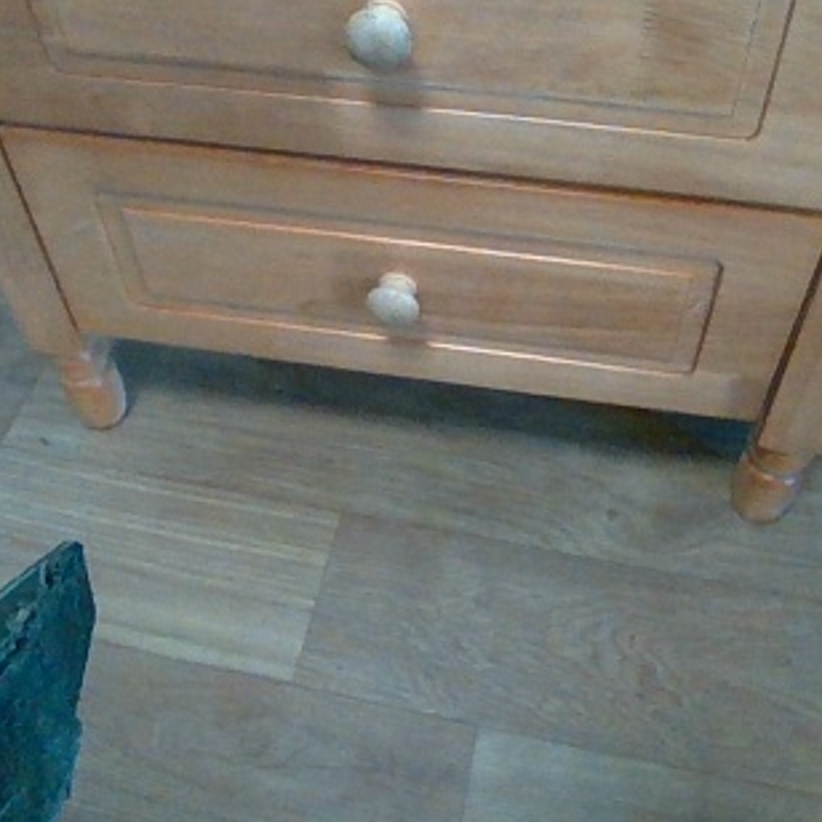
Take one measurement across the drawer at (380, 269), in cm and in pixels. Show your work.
Real size: about 38.7 cm
Endpoints: (40, 229), (793, 318)
Size in the image = sqrt((793 - 40)^2 + (318 - 229)^2) = 758 px
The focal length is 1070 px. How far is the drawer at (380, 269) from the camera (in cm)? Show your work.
Depth = focal length * real size / size in the image = 1070 * 38.7 / 758 = 54.6 cm
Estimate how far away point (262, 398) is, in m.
0.716
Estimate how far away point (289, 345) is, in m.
0.602
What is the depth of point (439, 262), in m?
0.527
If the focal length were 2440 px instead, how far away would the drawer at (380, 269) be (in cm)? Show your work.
Depth = focal length * real size / size in the image = 2440 * 38.7 / 758 = 124.6 cm
